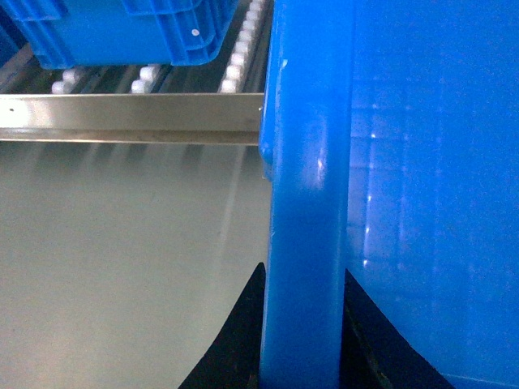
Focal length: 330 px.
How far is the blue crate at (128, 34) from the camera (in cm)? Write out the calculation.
Actual size: about 30.0 cm
Opposite edges: (24, 34), (225, 34)
Size in pixels = 225 - 24 = 201 px
Distance = focal length * actual size / size in pixels = 330 * 30.0 / 201 = 49.3 cm
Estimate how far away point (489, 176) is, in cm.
21.4
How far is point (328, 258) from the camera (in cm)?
6.8
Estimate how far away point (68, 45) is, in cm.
49.7
